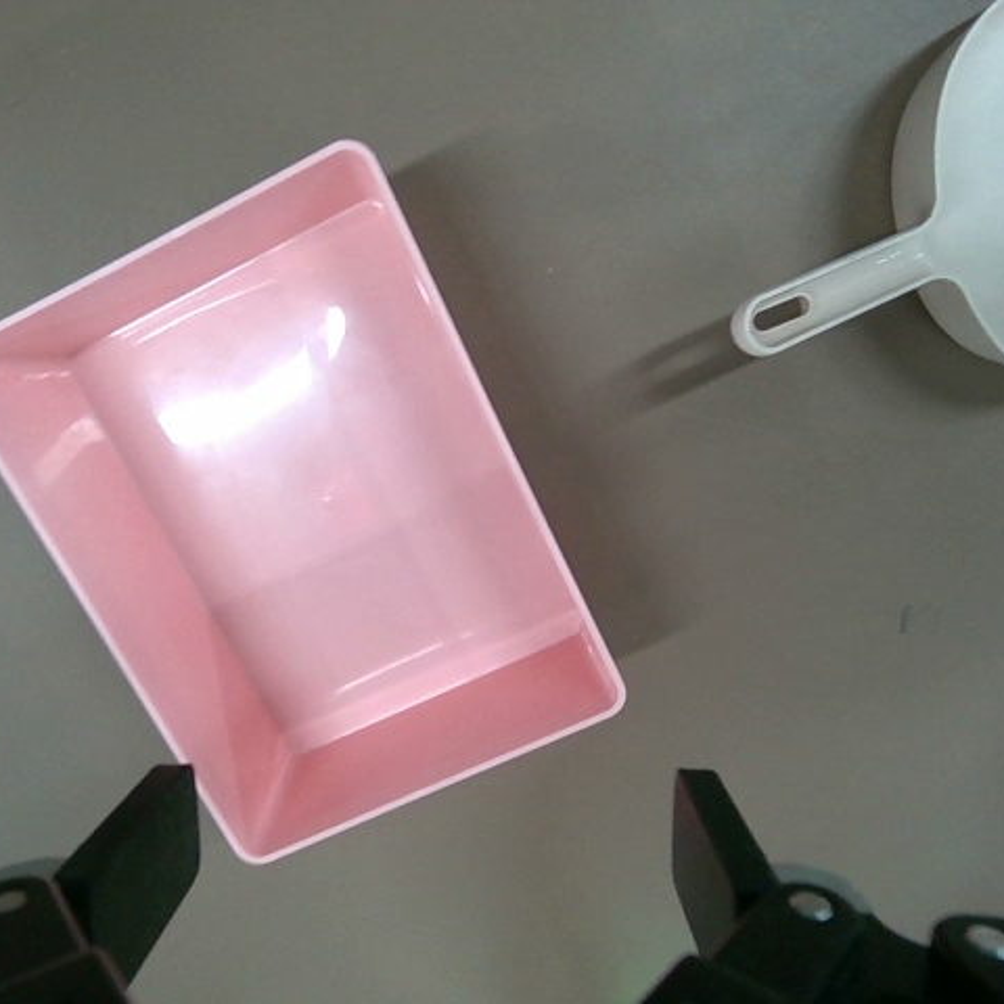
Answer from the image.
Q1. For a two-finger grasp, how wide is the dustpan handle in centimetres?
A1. Roughly 3.1 centimetres.

